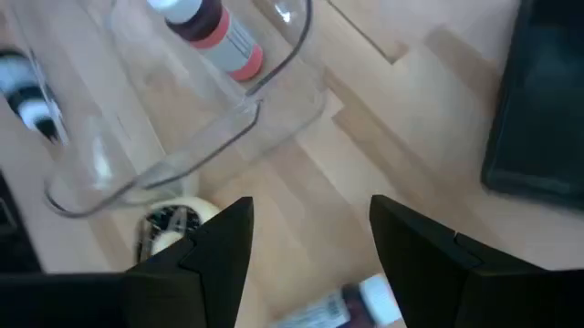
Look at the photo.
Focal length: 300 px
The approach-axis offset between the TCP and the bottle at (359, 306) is 3.7 centimeters.
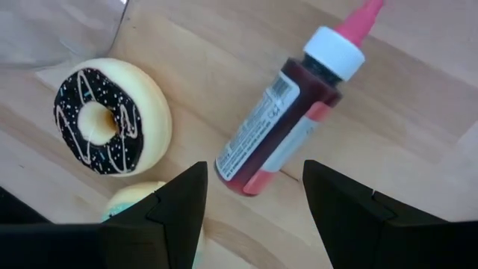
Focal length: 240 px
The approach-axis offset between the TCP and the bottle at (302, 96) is 1.7 centimeters.
